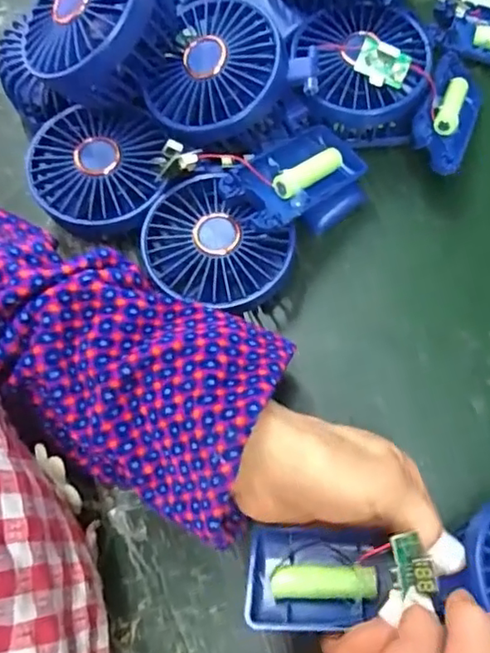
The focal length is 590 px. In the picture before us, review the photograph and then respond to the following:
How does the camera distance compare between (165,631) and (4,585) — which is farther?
(165,631)

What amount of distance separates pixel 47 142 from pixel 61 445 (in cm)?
18.5

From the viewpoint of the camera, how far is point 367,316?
1.201ft

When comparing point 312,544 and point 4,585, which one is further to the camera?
point 312,544

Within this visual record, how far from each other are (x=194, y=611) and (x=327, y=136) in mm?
291

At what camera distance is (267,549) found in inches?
11.63

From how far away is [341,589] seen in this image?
0.899 ft

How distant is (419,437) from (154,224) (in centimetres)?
20.1

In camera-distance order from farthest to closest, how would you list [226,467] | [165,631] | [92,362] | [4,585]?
1. [165,631]
2. [92,362]
3. [226,467]
4. [4,585]

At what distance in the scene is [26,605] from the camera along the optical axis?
22.8cm

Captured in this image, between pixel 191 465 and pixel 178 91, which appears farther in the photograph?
pixel 178 91

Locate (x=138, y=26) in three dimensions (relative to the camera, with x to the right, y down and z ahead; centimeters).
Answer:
(-5.4, -15.9, 31.8)

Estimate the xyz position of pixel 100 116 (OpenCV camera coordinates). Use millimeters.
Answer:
(-88, -134, 388)

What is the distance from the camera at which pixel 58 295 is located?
0.290m

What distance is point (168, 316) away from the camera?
0.996 ft

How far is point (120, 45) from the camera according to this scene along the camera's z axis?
0.320m

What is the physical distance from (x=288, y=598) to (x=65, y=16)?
0.323 metres

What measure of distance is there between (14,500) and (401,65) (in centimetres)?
30.2

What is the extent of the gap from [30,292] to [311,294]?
166mm

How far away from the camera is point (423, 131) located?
0.347m

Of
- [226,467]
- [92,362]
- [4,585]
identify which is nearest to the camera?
[4,585]

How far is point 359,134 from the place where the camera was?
38.8 cm

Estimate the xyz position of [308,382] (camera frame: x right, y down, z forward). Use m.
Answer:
(0.040, 0.034, 0.356)
